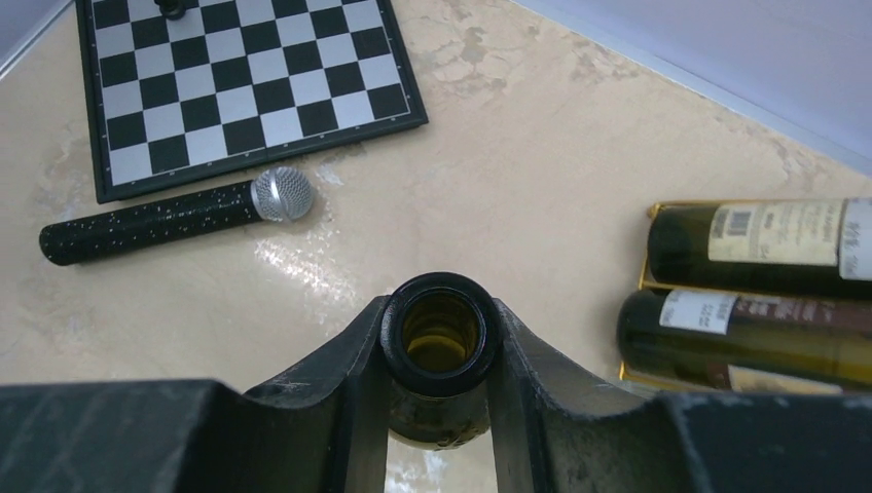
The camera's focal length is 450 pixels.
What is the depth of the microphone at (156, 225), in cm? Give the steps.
Physical size: about 23.5 cm
Opposite edges: (43, 254), (311, 187)
Size in the image = sqrt((311 - 43)^2 + (254 - 187)^2) = 276 px
Distance = focal length * physical size / size in the image = 450 * 23.5 / 276 = 38.3 cm
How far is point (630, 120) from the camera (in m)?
0.473
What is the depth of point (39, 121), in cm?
44.5
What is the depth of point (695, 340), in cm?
32.4
